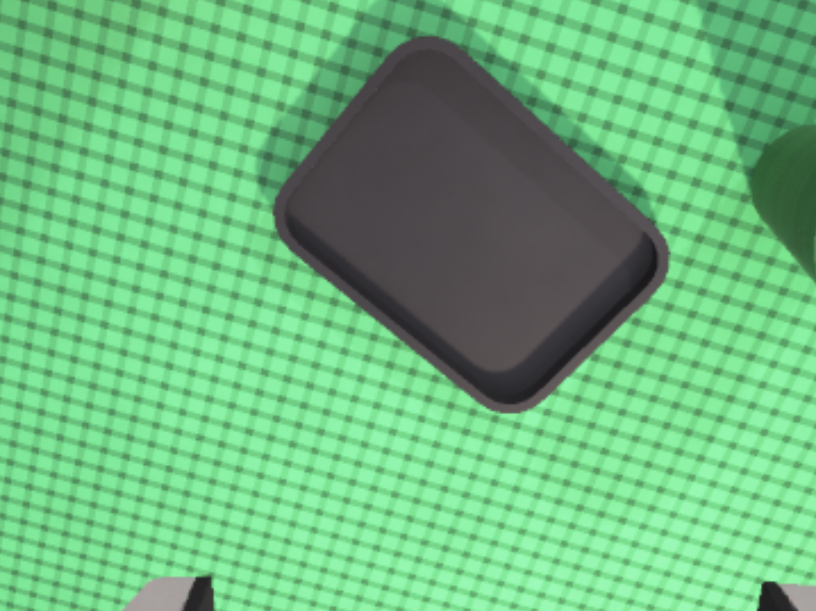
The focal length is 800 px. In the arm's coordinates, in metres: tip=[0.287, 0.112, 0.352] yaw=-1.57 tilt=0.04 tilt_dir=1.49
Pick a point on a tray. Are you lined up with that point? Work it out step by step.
Tray: at (469, 228)
Going straight down, the gripper lands at: (466, 214)
Error right in the image ~ 0.001 m
Error up in the image ~ -0.007 m
Image right, in the arm's axes = (cos(yaw), sin(yaw)) = (cos(-1.57), sin(-1.57)) = (0.001, -1.000)
Image up, in the arm's axes = (-sin(yaw), cos(yaw)) = (1.000, 0.001)
Move = error right * image right + error up * image up = 0.001 * (0.001, -1.000) + (-0.007) * (1.000, 0.001) = (-0.007, -0.001) m
New position = tip + move = (0.287, 0.112) + (-0.007, -0.001) = (0.280, 0.111) m
Length of the move = sqrt((-0.007)**2 + (-0.001)**2) = 0.007 m
Lined up (within 0.02 m)? 0.007 < 0.02, so yes
